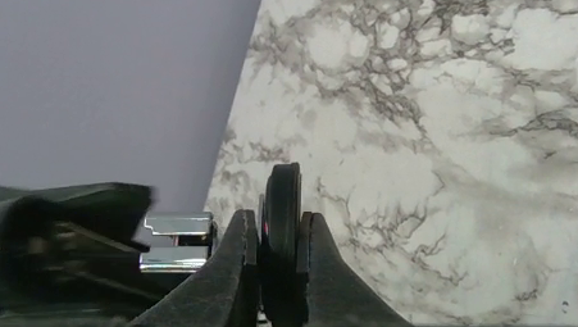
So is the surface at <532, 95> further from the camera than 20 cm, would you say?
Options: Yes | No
Yes
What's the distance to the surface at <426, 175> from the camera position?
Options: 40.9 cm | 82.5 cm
40.9 cm
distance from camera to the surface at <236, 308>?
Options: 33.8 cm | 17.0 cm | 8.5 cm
8.5 cm
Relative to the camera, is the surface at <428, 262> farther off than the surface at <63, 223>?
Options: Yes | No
Yes
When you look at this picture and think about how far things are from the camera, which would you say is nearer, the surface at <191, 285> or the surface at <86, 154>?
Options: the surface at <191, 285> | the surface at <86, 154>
the surface at <191, 285>
